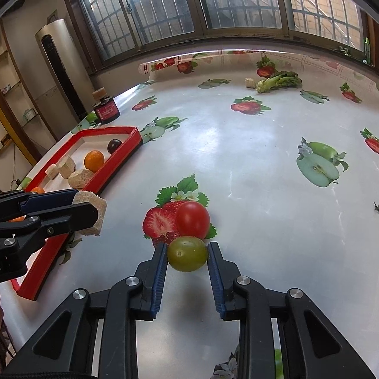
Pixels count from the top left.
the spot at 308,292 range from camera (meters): 0.101
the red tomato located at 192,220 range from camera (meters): 0.140
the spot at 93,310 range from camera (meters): 0.058
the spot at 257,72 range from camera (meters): 0.424
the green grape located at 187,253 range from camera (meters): 0.112
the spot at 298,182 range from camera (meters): 0.170
